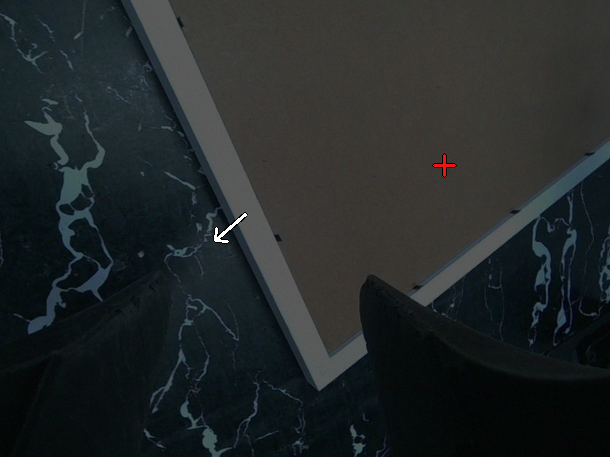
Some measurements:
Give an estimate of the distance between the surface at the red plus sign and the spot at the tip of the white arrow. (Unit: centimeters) 16.0
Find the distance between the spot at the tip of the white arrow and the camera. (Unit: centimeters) 21.4
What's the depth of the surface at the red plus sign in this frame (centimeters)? 27.8
